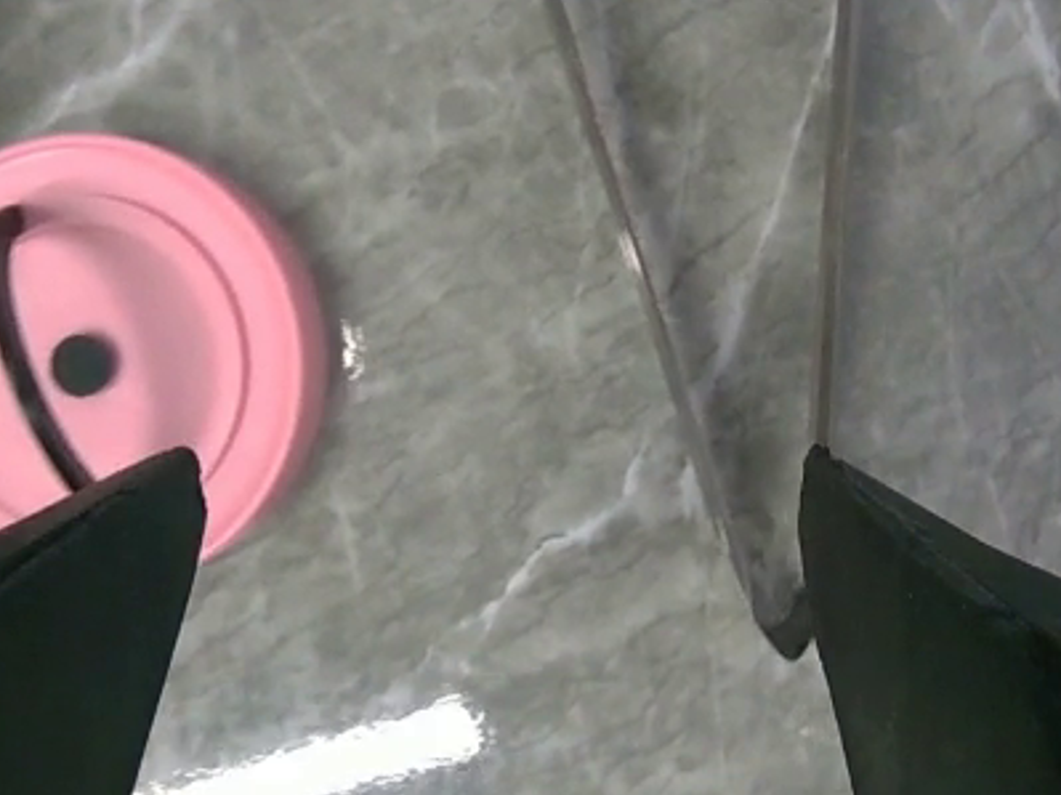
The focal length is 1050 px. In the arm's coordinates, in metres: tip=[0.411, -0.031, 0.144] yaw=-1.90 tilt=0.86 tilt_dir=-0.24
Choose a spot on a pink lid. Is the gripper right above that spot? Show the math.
Pink lid: at (166, 307)
Spot straight below the gripper: (569, 404)
Error right in the image ≈ -0.104 m
Error up in the image ≈ 0.026 m
Image right, in the arm's axes = (cos(yaw), sin(yaw)) = (cos(-1.90), sin(-1.90)) = (-0.323, -0.946)
Image up, in the arm's axes = (-sin(yaw), cos(yaw)) = (0.946, -0.323)
Move = error right × image right + error up × image up = -0.104 × (-0.323, -0.946) + 0.026 × (0.946, -0.323) = (0.058, 0.090) m
Target = tip + move = (0.411, -0.031) + (0.058, 0.090) = (0.469, 0.059) m
Length of the move = √(0.058² + 0.090²) = 0.107 m
Lined up (within 0.02 m)? 0.107 ≥ 0.02, so no
